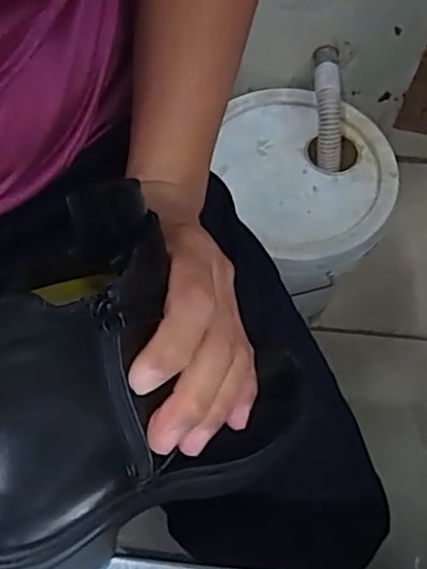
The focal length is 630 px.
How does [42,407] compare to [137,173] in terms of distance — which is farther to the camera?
[137,173]

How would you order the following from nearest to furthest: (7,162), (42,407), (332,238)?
(42,407) → (7,162) → (332,238)

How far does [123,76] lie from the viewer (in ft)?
1.420

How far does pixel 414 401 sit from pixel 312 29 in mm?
645

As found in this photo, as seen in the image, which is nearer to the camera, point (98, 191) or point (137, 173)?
point (98, 191)

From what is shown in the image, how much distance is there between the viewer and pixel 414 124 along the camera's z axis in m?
1.350

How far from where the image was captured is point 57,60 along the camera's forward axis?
1.184ft

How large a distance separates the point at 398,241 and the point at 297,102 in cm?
43.1

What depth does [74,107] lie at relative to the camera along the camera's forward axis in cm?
38.4

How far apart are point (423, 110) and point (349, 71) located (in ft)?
1.476

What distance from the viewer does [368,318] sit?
1239mm

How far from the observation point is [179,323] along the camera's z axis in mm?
270

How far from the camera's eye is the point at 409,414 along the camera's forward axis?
112.9cm

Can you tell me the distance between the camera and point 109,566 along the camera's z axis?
303 millimetres

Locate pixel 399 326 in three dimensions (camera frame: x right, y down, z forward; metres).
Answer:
(0.340, 0.075, 1.208)

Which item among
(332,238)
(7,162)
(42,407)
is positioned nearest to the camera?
(42,407)

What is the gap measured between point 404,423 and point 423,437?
0.039 metres

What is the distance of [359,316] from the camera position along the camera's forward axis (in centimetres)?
124.7

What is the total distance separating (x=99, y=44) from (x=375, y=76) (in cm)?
66.4

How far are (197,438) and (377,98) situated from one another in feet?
2.743

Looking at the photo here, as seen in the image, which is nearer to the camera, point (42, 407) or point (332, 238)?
point (42, 407)

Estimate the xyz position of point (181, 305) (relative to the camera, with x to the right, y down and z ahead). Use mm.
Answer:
(-14, 9, 274)

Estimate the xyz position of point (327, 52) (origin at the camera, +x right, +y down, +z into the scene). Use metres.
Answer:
(0.164, -0.338, 0.909)
